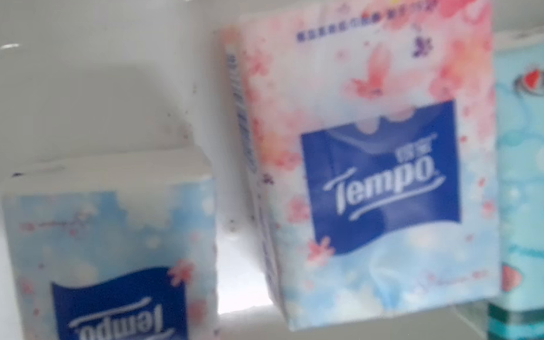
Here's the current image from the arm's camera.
Is the spot at pixel (123, 125) more remote from the camera than the spot at pixel (30, 189)?
A. Yes
B. No
A
Give an estimate of the distance between the spot at pixel (249, 121) and the spot at pixel (523, 134).
A. 0.5 inches
B. 2.4 inches
C. 0.2 inches
D. 1.1 inches
B
what depth is the spot at pixel (331, 300) at
A. 2.1 inches
B. 4.3 inches
C. 0.5 inches
D. 1.0 inches
B
What's the camera's distance to the spot at pixel (249, 121)?
A. 11.9 inches
B. 20.9 inches
C. 3.8 inches
D. 6.7 inches
C
